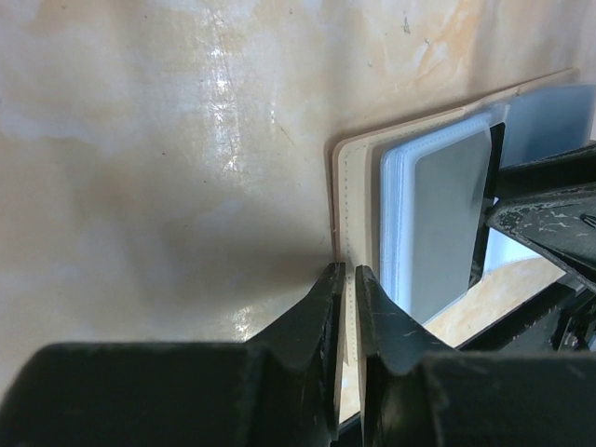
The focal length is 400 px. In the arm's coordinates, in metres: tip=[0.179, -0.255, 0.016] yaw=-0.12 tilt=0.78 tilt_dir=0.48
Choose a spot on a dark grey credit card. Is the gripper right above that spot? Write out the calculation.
Dark grey credit card: at (449, 219)
Going straight down, the gripper lands at: (339, 270)
Gap right in the picture: about 0.052 m
Gap up in the picture: about 0.008 m
Picture right, in the arm's axes = (cos(yaw), sin(yaw)) = (cos(-0.12), sin(-0.12)) = (0.993, -0.120)
Picture up, in the arm's axes = (-sin(yaw), cos(yaw)) = (0.120, 0.993)
Move = gap right * picture right + gap up * picture up = 0.052 * (0.993, -0.120) + 0.008 * (0.120, 0.993) = (0.053, 0.002) m
Target = tip + move = (0.179, -0.255) + (0.053, 0.002) = (0.232, -0.253) m
Distance to move = sqrt(0.053^2 + 0.002^2) = 0.053 m
Lined up (within 0.02 m)? 0.053 >= 0.02, so no
